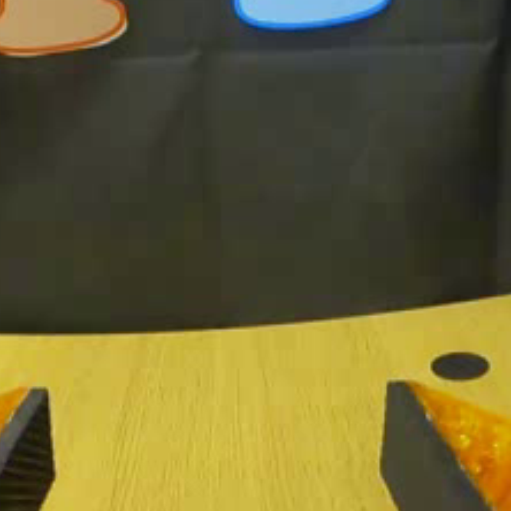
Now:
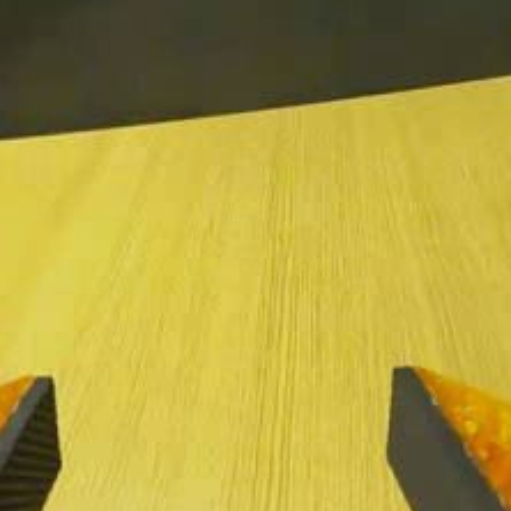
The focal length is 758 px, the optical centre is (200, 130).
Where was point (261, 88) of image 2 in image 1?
[117, 314]
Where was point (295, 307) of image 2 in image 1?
out of view
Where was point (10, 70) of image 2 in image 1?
out of view
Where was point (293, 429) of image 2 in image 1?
out of view
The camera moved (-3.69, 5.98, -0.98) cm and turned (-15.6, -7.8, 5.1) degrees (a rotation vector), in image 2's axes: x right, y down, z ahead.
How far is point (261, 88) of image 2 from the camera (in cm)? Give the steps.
Same point in image 1: (117, 314)
Lens distortion: too large to triangulate
Depth by eye ≈ 87.3 cm
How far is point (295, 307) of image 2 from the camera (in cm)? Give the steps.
Same point in image 1: out of view, so can't triangulate
Depth by eye ≈ 52.6 cm
